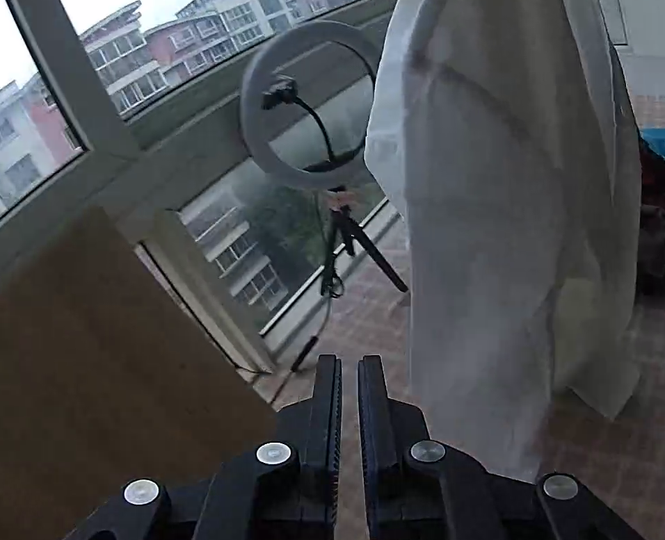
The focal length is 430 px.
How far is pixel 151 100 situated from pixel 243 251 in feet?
1.049

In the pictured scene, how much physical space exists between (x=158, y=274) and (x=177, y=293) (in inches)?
1.95

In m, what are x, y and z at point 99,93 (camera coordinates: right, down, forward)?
(-0.316, -0.232, 0.473)

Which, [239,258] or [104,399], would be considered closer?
[104,399]

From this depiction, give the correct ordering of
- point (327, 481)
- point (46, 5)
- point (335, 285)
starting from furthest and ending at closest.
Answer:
point (335, 285), point (46, 5), point (327, 481)

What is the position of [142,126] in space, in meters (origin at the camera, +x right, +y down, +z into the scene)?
(-0.276, -0.204, 0.546)

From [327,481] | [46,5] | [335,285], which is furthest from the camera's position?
[335,285]

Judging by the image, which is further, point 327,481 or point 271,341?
point 271,341

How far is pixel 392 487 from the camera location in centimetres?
7.3

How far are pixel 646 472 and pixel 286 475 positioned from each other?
486 millimetres

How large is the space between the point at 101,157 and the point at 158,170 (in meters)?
0.088

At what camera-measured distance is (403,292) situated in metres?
0.762

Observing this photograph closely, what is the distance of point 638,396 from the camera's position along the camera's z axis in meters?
0.416

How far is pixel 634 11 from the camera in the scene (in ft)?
3.764

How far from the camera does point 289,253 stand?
845 millimetres

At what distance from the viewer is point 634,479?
0.343 m

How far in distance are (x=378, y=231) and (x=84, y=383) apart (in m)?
0.672

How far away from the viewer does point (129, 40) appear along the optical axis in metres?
0.517

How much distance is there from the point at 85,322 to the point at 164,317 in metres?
0.111

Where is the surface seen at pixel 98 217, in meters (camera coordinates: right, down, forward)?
(-0.301, -0.064, 0.483)

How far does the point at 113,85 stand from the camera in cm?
51.8

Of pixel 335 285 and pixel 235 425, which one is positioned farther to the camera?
pixel 335 285

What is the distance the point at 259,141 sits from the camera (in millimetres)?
576
